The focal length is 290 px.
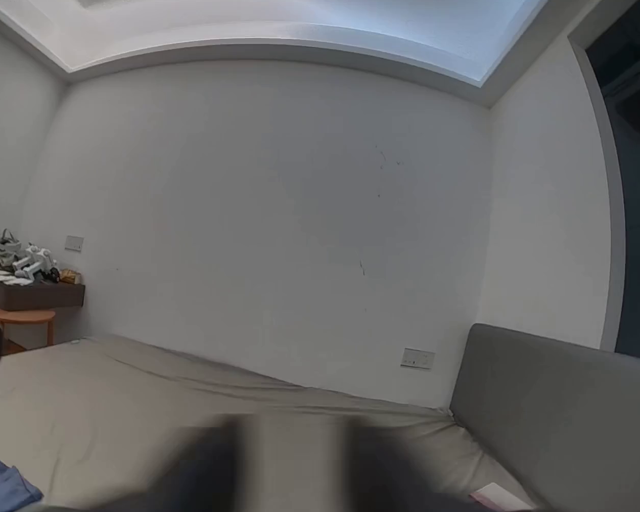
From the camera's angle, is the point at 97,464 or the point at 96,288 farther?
the point at 96,288

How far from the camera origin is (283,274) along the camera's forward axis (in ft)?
4.694

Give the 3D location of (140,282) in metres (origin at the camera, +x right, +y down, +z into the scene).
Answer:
(-1.006, 0.123, 1.417)

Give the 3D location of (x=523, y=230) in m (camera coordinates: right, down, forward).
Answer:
(0.956, -0.151, 1.163)

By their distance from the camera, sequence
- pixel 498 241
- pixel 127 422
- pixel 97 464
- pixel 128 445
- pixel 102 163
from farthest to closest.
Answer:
pixel 102 163, pixel 498 241, pixel 127 422, pixel 128 445, pixel 97 464

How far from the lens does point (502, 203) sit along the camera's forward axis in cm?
137.7

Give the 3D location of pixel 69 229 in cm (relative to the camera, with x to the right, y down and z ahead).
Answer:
(-163.7, -24.4, 144.2)

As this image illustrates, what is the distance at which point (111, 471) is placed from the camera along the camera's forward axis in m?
0.408

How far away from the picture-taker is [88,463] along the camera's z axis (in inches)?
15.61

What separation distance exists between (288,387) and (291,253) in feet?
2.177

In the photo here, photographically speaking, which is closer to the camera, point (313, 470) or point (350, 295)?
point (313, 470)

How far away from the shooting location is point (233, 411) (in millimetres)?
919

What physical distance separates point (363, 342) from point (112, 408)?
1146 mm

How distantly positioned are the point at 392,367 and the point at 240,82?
186.0 cm

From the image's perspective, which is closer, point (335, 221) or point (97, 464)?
point (97, 464)

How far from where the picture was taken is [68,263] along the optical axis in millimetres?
1418

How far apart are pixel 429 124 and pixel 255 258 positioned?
4.105ft

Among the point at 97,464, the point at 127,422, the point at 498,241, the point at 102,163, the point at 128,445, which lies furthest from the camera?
the point at 102,163

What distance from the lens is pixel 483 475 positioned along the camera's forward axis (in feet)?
2.277

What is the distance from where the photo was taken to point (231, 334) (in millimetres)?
1392

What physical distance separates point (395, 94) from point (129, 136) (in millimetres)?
1662

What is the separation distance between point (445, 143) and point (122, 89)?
7.112 ft

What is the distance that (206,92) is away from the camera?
1.548 meters
